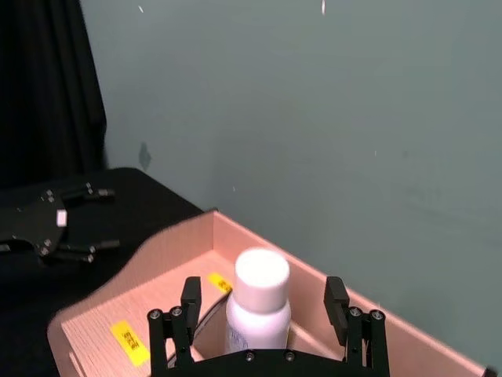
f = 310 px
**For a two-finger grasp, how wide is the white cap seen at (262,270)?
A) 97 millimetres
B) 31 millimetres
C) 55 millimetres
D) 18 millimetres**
B

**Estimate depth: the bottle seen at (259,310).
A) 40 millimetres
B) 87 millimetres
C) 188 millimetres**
C

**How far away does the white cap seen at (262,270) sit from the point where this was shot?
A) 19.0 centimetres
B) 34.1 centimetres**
A

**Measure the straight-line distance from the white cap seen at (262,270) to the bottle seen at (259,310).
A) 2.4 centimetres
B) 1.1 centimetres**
A

